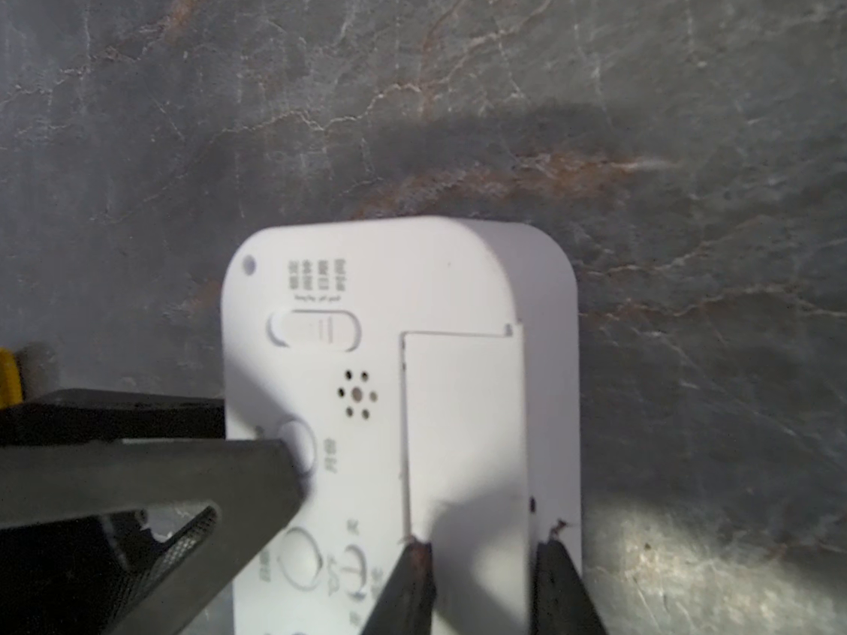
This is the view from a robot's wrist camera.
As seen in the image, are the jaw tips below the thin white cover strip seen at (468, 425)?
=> yes
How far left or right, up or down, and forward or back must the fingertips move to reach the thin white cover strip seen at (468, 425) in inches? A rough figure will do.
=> left by 0 inches, up by 1 inch and forward by 0 inches
